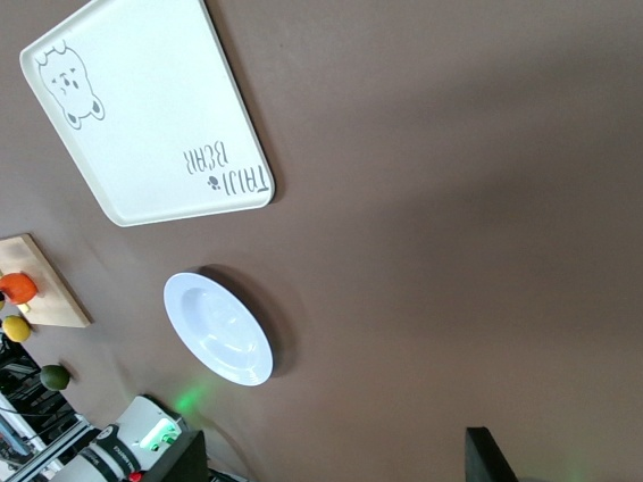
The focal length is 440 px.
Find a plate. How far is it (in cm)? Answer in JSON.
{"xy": [213, 323], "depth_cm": 74.3}
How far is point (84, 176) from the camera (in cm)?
69.1
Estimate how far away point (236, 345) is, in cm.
73.9
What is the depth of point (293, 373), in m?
0.712
